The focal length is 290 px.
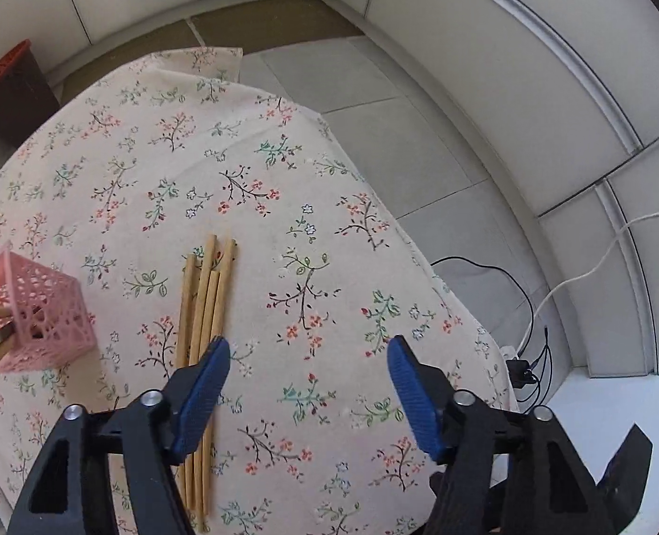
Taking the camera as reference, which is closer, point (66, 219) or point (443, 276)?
point (66, 219)

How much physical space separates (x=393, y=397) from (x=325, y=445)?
0.216ft

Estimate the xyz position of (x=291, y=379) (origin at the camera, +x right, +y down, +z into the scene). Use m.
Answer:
(-0.028, 0.084, 0.206)

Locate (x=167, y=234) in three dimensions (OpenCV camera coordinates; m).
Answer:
(-0.136, -0.029, 0.217)

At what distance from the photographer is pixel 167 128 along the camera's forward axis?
9.60 inches

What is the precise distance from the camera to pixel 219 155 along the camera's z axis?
0.797 feet

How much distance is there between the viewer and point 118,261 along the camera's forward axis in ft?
0.669

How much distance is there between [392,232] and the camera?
0.252 metres

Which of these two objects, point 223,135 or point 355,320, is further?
point 223,135

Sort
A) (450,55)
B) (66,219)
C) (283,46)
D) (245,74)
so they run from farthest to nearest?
(283,46), (245,74), (450,55), (66,219)

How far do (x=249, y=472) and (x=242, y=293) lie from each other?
146 mm

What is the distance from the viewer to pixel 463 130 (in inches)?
24.65

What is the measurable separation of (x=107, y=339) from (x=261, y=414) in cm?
14.6

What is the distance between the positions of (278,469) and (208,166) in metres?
0.267

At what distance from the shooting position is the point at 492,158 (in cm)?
58.4

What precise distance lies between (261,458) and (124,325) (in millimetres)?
154

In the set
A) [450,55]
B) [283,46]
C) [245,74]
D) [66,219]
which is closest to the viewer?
[66,219]

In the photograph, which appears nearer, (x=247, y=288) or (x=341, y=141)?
(x=247, y=288)

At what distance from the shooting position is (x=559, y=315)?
56.5cm

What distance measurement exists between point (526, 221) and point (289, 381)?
653 millimetres

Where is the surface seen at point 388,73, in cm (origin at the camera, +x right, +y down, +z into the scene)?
(17.3, -54.2, 67.2)

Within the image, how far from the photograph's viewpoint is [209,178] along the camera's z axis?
236 mm

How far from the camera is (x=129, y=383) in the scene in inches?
7.14
